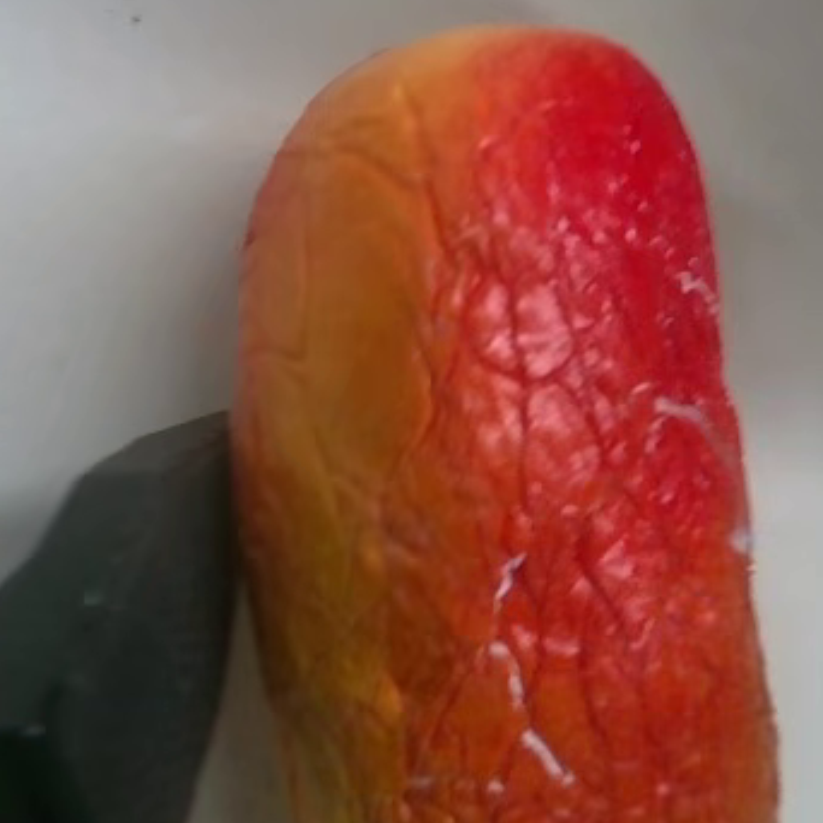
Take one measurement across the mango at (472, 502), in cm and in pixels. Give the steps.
Actual size ~ 4.1 cm
Edge pixels: (240, 529), (745, 471)
Size in the image = sqrt((745 - 240)**2 + (529 - 471)**2) = 508 px
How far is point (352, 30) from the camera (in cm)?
11.6
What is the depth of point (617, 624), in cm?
6.8
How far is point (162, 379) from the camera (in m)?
0.104
